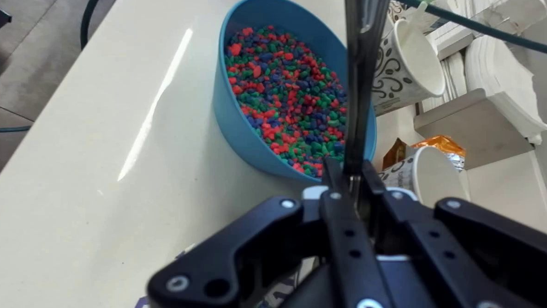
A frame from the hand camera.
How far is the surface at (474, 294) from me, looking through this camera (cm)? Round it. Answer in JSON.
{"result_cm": 7}
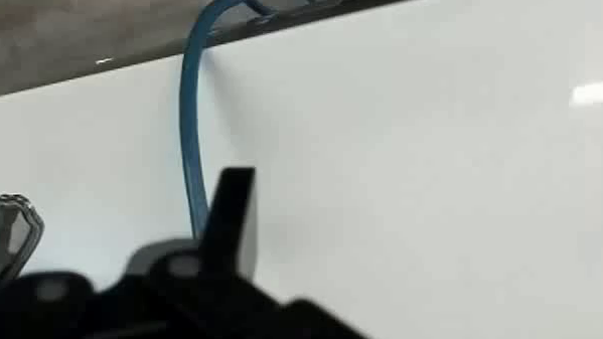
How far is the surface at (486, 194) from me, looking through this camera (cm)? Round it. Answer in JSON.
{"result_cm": 35}
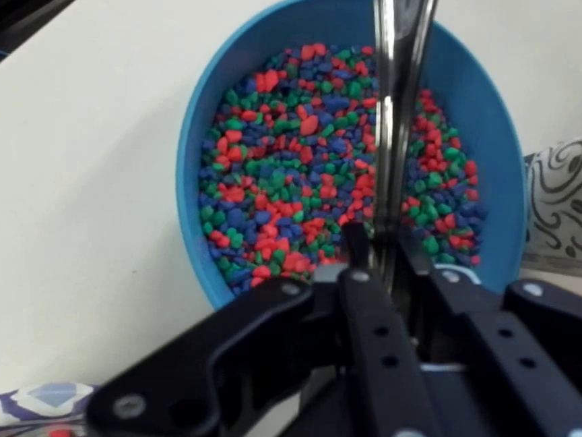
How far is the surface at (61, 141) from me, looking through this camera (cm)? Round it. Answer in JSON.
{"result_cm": 23}
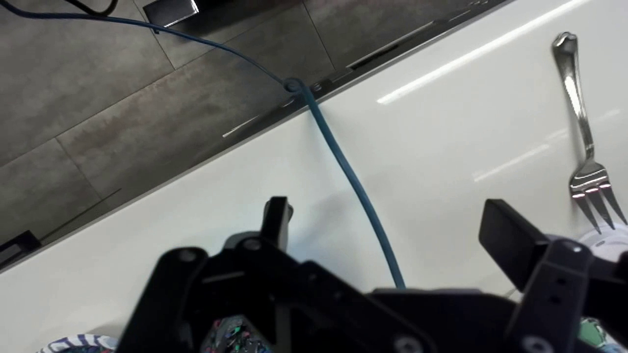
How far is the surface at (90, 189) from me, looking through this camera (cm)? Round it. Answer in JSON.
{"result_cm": 123}
